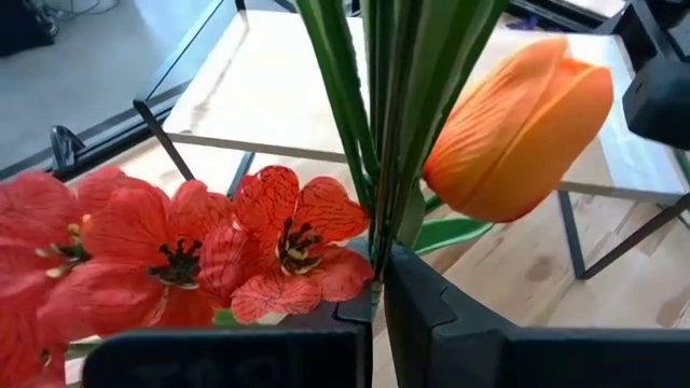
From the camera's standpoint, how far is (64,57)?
6.722ft

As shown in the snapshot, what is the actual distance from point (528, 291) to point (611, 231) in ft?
0.426

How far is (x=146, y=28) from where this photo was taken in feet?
7.185

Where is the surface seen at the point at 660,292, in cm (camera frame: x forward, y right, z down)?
(34.4, 31.2, 9.6)

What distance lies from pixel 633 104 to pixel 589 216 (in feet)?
0.906

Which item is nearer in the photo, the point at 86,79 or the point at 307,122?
the point at 307,122

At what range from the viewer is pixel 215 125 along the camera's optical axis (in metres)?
0.292

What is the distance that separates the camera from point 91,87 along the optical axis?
1891 millimetres

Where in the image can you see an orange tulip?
(518, 128)

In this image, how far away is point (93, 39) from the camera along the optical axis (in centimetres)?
214.6

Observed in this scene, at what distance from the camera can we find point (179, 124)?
294 millimetres

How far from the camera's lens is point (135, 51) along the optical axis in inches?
81.16

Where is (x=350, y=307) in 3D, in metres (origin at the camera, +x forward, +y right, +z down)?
(0.065, 0.001, 0.021)

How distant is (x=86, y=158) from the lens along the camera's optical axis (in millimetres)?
454

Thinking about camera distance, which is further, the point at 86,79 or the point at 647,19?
the point at 86,79

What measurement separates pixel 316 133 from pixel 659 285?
0.374 meters

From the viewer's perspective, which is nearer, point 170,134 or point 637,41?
point 170,134

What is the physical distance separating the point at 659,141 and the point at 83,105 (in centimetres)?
229.9
